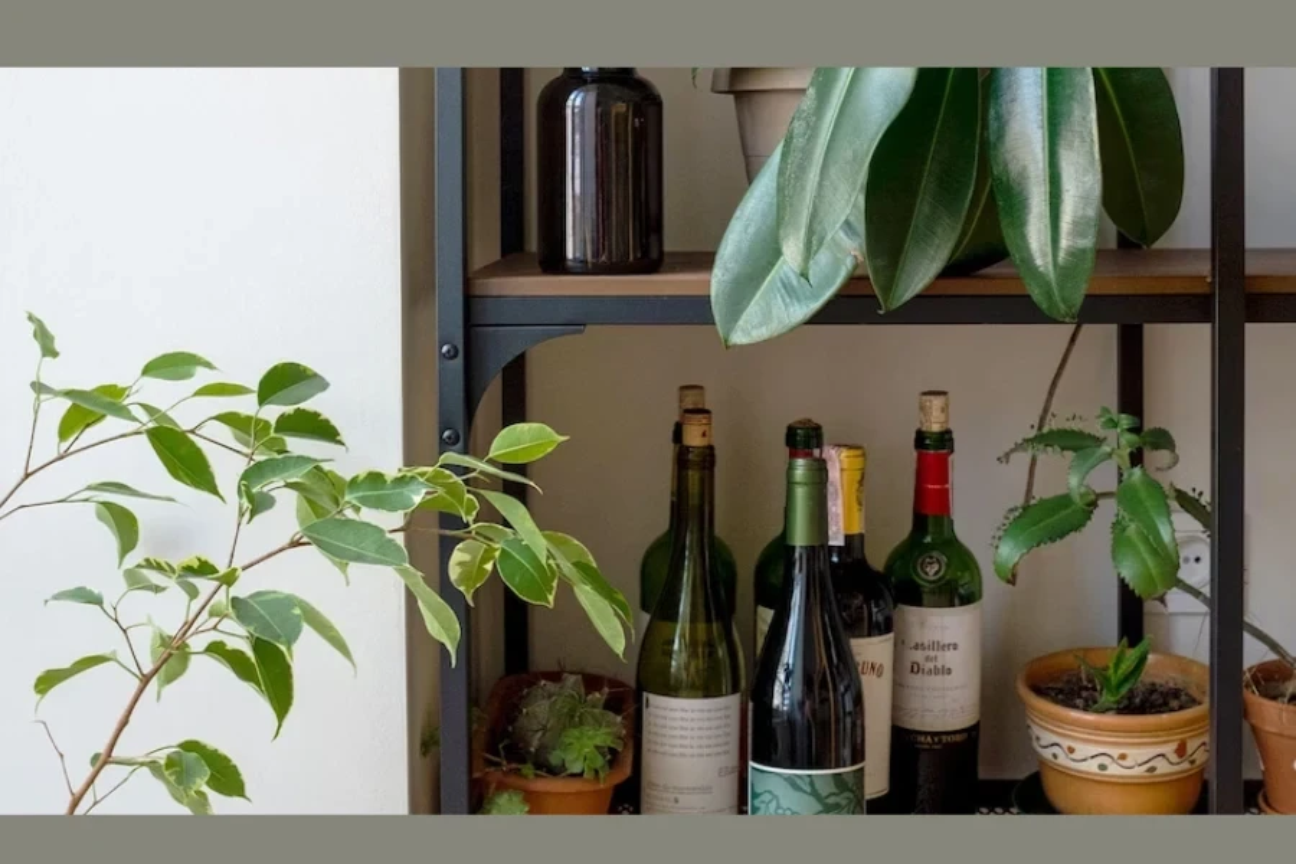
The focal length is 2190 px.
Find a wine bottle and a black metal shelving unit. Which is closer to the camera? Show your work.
Wine bottle: at (935, 640), depth: about 170.0 cm
Black metal shelving unit: at (981, 298), depth: about 149.1 cm
Comparison: 149.1 < 170.0
Closer to the camera: black metal shelving unit
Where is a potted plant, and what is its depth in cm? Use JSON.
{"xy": [941, 185], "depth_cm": 139.2}
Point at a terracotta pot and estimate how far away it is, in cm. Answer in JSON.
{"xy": [1119, 742], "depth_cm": 163.6}
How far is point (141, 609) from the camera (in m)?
1.560
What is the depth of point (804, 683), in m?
1.592
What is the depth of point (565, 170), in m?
1.566
